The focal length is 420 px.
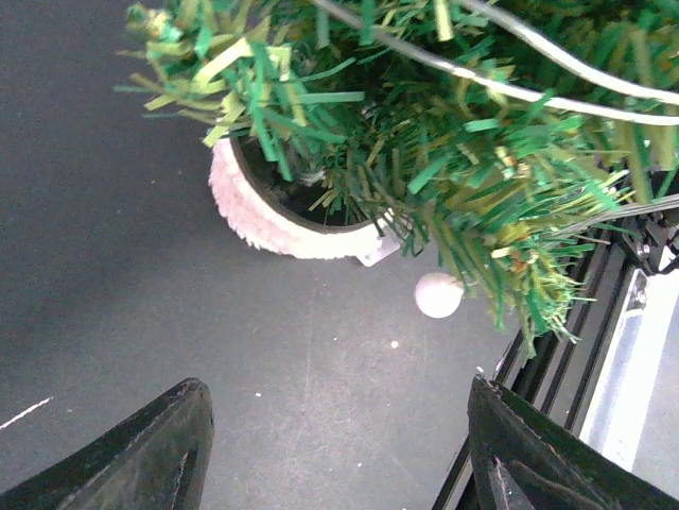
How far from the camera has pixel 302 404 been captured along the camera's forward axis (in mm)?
246

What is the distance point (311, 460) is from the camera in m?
0.241

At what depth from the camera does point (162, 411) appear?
72 millimetres

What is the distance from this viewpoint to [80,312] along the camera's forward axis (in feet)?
0.669

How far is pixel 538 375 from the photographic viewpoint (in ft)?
1.128

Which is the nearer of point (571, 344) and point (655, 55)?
point (655, 55)

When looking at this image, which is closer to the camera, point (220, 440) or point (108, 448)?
point (108, 448)

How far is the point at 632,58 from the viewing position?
0.076 meters

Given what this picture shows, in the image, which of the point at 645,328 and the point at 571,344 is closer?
the point at 571,344

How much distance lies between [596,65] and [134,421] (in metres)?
0.106

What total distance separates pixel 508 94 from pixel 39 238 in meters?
0.221

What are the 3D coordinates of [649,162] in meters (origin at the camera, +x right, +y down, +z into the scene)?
(0.064, -0.020, 0.086)

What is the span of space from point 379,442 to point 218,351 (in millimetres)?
118

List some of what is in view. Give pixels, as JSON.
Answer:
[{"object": "white ball", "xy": [439, 293]}]

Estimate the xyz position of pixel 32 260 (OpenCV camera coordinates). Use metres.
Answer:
(-0.149, 0.001, 0.199)

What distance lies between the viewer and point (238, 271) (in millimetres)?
245

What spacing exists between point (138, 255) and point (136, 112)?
8.4cm

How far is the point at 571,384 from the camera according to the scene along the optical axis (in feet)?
1.175
